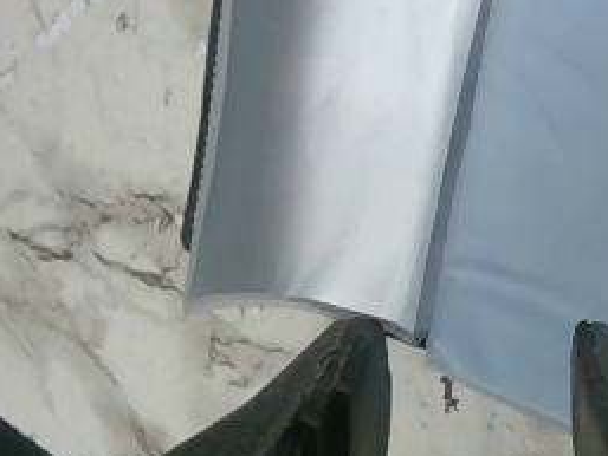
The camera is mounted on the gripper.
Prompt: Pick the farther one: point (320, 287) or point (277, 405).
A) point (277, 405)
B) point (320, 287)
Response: B

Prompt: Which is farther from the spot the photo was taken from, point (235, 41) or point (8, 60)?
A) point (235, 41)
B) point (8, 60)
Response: B

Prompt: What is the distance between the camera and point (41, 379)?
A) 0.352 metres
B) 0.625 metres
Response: A

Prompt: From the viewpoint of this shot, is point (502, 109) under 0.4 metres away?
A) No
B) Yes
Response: B

